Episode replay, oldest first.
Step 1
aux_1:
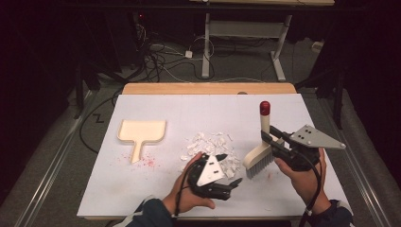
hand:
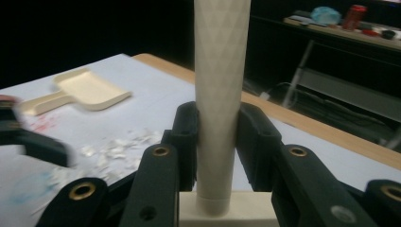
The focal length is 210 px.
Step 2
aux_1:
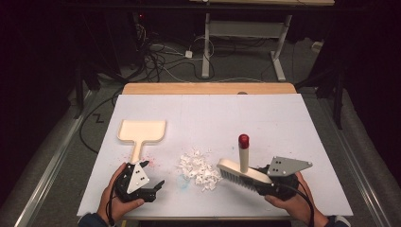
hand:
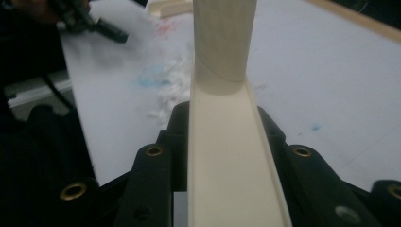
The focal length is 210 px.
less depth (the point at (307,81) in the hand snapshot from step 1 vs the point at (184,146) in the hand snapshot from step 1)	the point at (184,146) in the hand snapshot from step 1
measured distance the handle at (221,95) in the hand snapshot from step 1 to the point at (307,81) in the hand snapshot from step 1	173.9 centimeters
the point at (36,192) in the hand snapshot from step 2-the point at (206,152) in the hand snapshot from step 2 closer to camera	the point at (206,152) in the hand snapshot from step 2
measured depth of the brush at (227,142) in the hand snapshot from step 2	7.9 centimeters
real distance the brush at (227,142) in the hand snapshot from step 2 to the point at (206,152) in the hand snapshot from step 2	0.9 centimeters
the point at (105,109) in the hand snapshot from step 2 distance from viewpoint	24.5 centimeters
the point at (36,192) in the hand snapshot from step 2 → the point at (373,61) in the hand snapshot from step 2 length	47.0 centimeters
